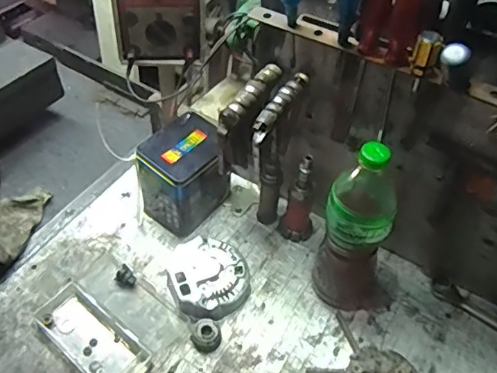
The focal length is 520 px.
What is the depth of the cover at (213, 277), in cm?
72.8
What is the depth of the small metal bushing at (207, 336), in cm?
67.5
